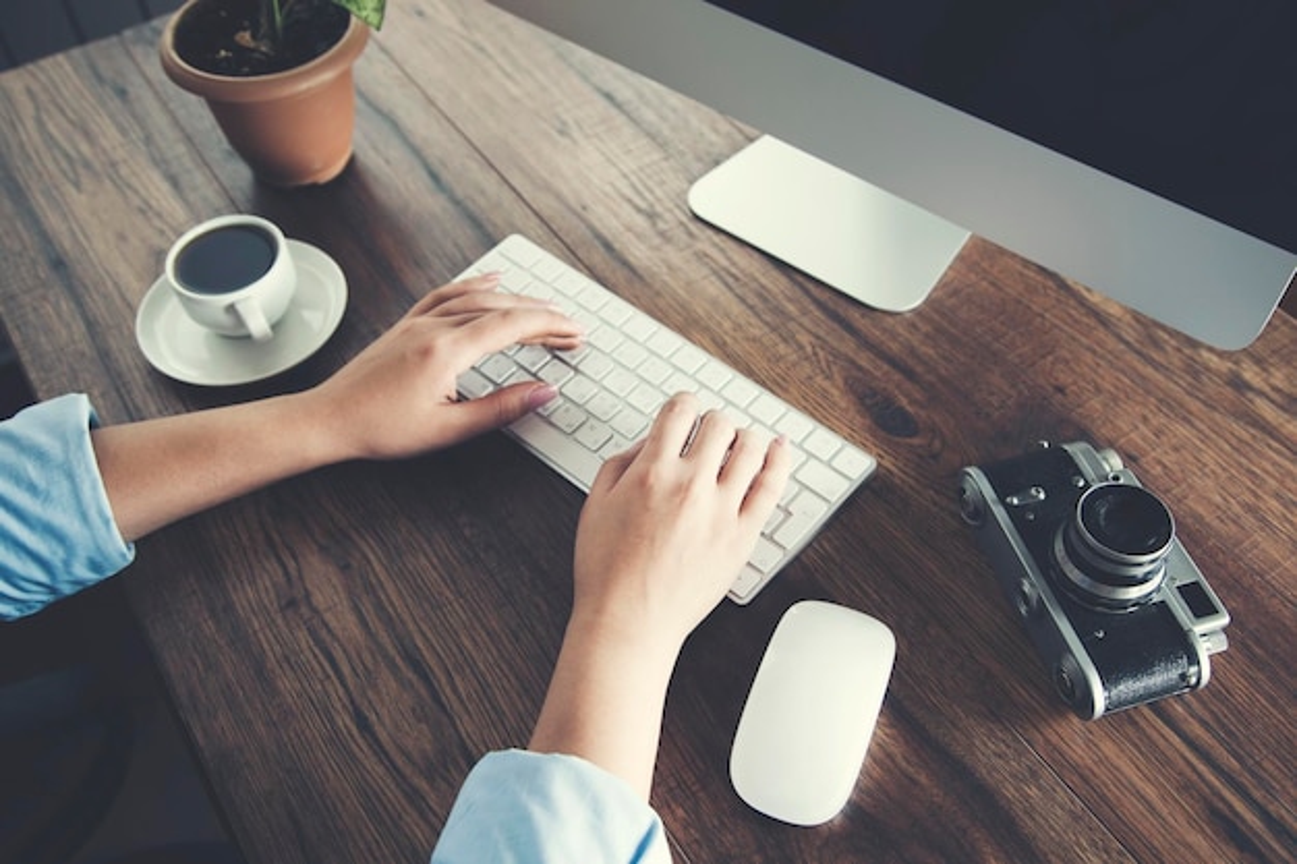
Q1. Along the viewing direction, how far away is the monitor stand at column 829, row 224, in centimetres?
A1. approx. 92.4 cm

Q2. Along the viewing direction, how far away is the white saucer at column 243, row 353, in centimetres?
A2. approx. 86.8 cm

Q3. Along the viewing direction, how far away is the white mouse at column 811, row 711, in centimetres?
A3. approx. 70.8 cm

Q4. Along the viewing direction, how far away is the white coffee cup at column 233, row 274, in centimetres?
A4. approx. 83.9 cm

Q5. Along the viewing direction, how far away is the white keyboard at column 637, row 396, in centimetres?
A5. approx. 82.8 cm

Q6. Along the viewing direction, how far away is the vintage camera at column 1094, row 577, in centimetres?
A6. approx. 71.0 cm

